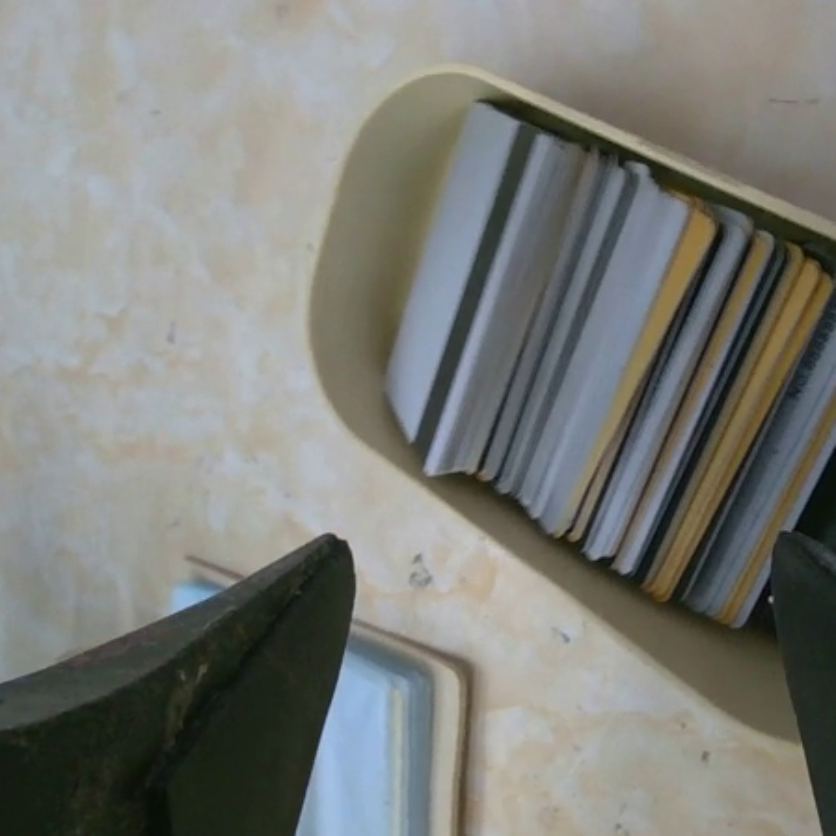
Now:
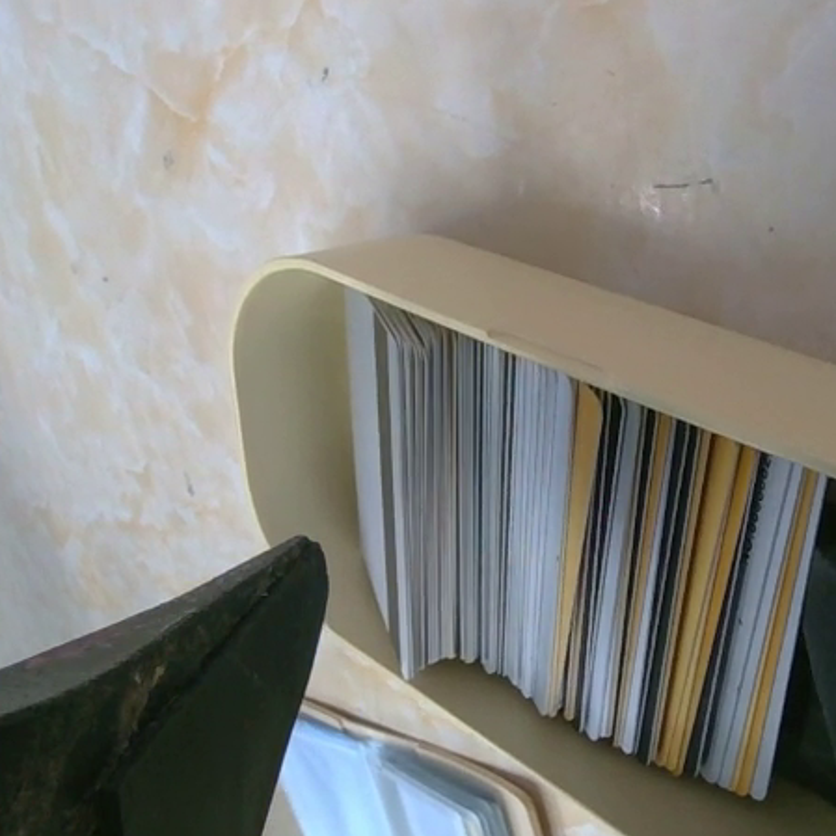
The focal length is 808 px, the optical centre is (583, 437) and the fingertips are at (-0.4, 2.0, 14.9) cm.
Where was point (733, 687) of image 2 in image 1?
[751, 511]
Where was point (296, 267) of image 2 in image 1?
[455, 71]
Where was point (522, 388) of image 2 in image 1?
[634, 215]
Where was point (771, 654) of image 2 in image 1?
[796, 483]
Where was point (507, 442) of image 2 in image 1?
[603, 265]
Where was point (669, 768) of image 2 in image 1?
[657, 593]
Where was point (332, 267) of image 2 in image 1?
[494, 74]
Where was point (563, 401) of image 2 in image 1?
[669, 232]
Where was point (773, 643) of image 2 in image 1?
[801, 471]
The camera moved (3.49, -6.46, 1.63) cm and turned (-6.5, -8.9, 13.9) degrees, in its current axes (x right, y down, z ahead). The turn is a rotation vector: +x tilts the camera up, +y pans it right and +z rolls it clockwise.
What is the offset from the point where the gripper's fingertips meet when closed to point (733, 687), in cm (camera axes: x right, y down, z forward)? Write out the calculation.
In image 1: (751, 511)
Lens distortion: small
Without the rotation = (751, 511) rotated by (6.5, 8.9, -13.9) degrees = (888, 361)
Disparity in y = 361 - 687 = -326 px
Pixels from centre = 361 - 437 = -76 px
Depth = (focal length * move down - pixels from centre * move ahead) / disparity = (808 * (-6.46) - (-76) * 1.63) / (-326) = (-5219.68 - (-123.88)) / (-326) = -5095.8 / (-326) = 15.6 cm
Right of the camera = (x - centre x) * depth / focal length = (733 - 583) * 15.6 / 808 = 2.9 cm
Down from the camera = (y - centre y) * depth / focal length = (687 - 437) * 15.6 / 808 = 4.8 cm
From the fingertips = (right, down, depth) - fingertips = (2.9, 4.8, 15.6) - (-0.4, 2.0, 14.9) = (3.3, 2.8, 0.7) cm
Would the fingertips close on that exact spot? no
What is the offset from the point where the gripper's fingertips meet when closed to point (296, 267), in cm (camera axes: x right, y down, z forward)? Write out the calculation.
In image 1: (455, 71)
Lens distortion: small
Without the rotation = (455, 71) rotated by (6.5, 8.9, -13.9) degrees = (479, -7)
Disparity in y = -7 - 267 = -274 px
Pixels from centre = -7 - 437 = -444 px
Depth = (focal length * move down - pixels from centre * move ahead) / disparity = (808 * (-6.46) - (-444) * 1.63) / (-274) = (-5219.68 - (-723.72)) / (-274) = -4495.96 / (-274) = 16.4 cm
Right of the camera = (x - centre x) * depth / focal length = (296 - 583) * 16.4 / 808 = -5.8 cm
Down from the camera = (y - centre y) * depth / focal length = (267 - 437) * 16.4 / 808 = -3.5 cm
From the fingertips = (right, down, depth) - fingertips = (-5.8, -3.5, 16.4) - (-0.4, 2.0, 14.9) = (-5.4, -5.5, 1.5) cm
Would the fingertips close on that exact spot? no
